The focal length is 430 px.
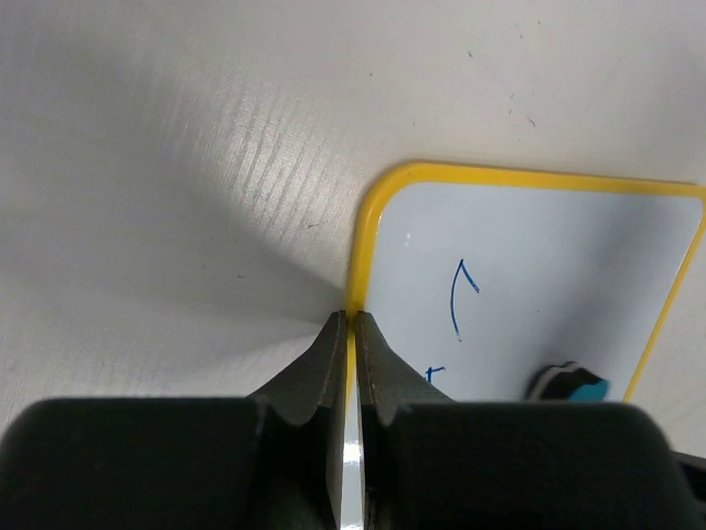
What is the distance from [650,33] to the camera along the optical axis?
0.548 ft

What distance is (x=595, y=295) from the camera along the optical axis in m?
0.209

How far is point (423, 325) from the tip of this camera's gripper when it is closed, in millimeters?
32

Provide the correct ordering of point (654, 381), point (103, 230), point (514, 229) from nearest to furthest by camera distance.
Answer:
point (103, 230)
point (514, 229)
point (654, 381)

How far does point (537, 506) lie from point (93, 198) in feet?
0.369

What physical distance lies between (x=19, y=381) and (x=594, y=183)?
0.691 feet

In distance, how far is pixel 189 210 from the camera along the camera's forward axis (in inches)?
4.52

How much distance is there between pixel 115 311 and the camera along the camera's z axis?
0.382 ft

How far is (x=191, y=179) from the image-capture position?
112 millimetres

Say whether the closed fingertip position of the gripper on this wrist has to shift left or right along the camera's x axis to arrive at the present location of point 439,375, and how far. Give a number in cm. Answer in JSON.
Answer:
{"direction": "right", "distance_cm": 3.7}

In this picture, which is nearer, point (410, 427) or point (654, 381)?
point (410, 427)

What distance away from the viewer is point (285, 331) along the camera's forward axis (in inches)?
5.56

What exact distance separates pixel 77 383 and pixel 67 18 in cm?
9.1

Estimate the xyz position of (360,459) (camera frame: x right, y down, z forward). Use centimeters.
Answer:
(0.2, 7.4, 17.1)

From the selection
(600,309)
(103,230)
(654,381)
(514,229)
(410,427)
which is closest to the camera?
(410,427)

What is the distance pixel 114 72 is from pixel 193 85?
17 mm

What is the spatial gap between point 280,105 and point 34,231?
0.222ft

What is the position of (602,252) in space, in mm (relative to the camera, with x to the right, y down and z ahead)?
(115, -9, 200)

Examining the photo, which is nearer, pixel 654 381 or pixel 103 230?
pixel 103 230

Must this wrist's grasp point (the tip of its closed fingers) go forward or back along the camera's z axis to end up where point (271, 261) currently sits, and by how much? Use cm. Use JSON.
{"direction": "back", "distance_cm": 1.9}

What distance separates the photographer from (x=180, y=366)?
0.130 m

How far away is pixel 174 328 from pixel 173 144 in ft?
0.170

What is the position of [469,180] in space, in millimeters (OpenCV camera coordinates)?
(40, -32, 151)

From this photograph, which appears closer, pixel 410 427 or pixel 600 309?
pixel 410 427

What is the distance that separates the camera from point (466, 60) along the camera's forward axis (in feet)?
0.448

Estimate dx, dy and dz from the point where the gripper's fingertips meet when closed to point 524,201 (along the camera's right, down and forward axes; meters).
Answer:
(0.067, -0.044, 0.017)

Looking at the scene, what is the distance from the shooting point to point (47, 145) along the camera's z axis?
0.097 meters
